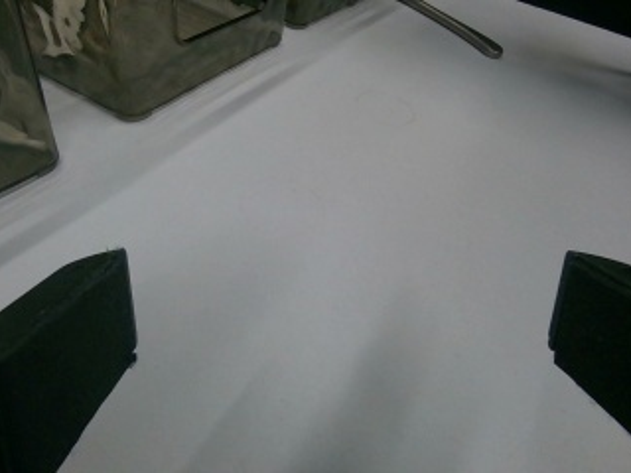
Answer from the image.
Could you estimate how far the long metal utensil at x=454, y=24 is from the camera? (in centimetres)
40.0 cm
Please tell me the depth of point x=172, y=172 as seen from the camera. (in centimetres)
20.4 cm
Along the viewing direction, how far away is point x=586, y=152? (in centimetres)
28.9 cm
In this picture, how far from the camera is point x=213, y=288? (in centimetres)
16.4 cm
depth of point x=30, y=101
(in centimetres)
16.5 cm
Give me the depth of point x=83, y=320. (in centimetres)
6.7 cm
